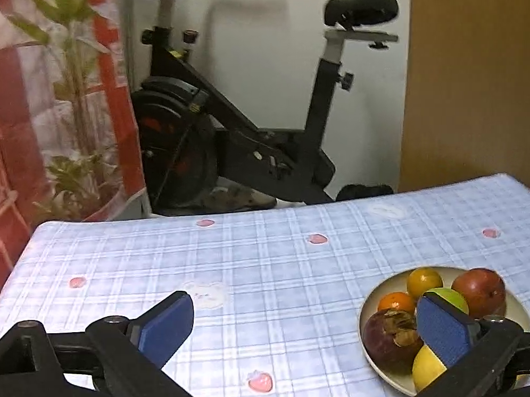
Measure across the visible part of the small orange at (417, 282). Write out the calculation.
Real size ≈ 4.0 cm
Edge pixels: (406, 288), (438, 273)
Apparent size = √((438 - 406)² + (288 - 273)²) = 35 px
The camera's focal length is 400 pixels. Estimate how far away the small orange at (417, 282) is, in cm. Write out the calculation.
Distance from the camera = focal length × real size / apparent size = 400 × 4.0 / 35 = 45.7 cm
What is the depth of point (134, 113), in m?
1.33
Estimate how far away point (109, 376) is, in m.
0.07
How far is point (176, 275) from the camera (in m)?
0.51
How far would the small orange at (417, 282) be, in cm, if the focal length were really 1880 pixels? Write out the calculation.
Distance from the camera = focal length × real size / apparent size = 1880 × 4.0 / 35 = 214.9 cm
